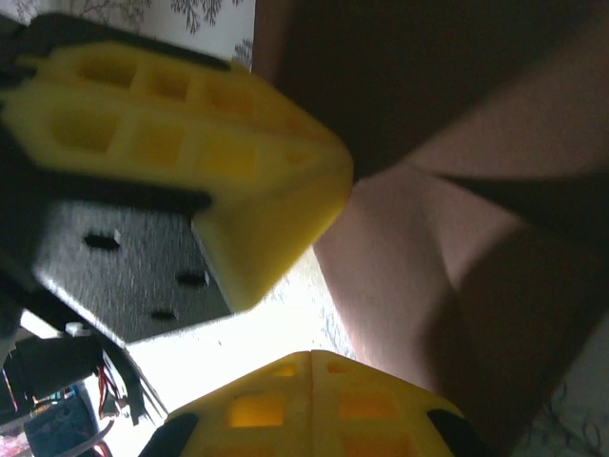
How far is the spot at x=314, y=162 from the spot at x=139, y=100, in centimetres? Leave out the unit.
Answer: 3.5
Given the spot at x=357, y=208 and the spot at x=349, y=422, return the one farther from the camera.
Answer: spot at x=357, y=208
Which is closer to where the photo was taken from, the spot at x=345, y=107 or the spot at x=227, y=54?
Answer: spot at x=345, y=107
